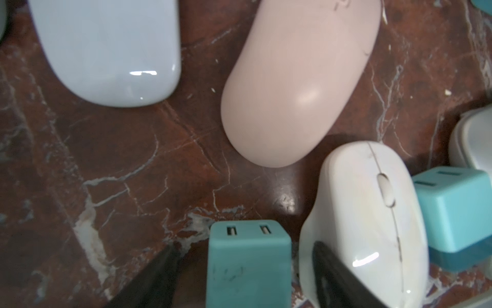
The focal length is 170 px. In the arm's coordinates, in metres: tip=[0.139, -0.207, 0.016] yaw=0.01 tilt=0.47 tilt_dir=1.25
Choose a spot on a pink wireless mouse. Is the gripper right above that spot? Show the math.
Pink wireless mouse: at (298, 69)
Going straight down, the gripper lands at: (244, 251)
Offset right in the picture ≈ 0.018 m
Offset up in the picture ≈ 0.082 m
Picture right, in the arm's axes = (cos(yaw), sin(yaw)) = (cos(0.01), sin(0.01)) = (1.000, 0.010)
Picture up, in the arm's axes = (-sin(yaw), cos(yaw)) = (-0.010, 1.000)
Move = offset right * picture right + offset up * picture up = 0.018 * (1.000, 0.010) + 0.082 * (-0.010, 1.000) = (0.017, 0.082) m
Goal = tip + move = (0.139, -0.207) + (0.017, 0.082) = (0.156, -0.125) m
Length of the move = sqrt(0.017^2 + 0.082^2) = 0.084 m
Lined up (within 0.02 m)? 0.084 >= 0.02, so no
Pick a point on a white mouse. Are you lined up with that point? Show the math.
White mouse: at (110, 43)
Going straight down, the gripper lands at: (244, 251)
Offset right in the picture ≈ -0.058 m
Offset up in the picture ≈ 0.096 m
Picture right, in the arm's axes = (cos(yaw), sin(yaw)) = (cos(0.01), sin(0.01)) = (1.000, 0.010)
Picture up, in the arm's axes = (-sin(yaw), cos(yaw)) = (-0.010, 1.000)
Move = offset right * picture right + offset up * picture up = -0.058 * (1.000, 0.010) + 0.096 * (-0.010, 1.000) = (-0.059, 0.095) m
Goal = tip + move = (0.139, -0.207) + (-0.059, 0.095) = (0.080, -0.112) m
Length of the move = sqrt((-0.059)^2 + 0.095^2) = 0.112 m
Lined up (within 0.02 m)? 0.112 >= 0.02, so no
